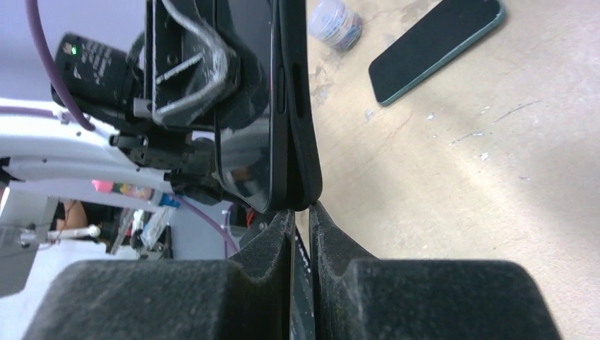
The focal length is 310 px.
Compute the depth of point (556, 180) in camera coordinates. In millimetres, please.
218 millimetres.
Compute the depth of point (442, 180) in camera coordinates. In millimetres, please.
285 millimetres.
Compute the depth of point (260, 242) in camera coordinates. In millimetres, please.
94 millimetres.
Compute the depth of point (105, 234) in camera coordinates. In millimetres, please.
1580 millimetres.
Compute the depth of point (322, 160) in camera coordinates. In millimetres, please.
427 millimetres.
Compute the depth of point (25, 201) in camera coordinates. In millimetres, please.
989 millimetres.
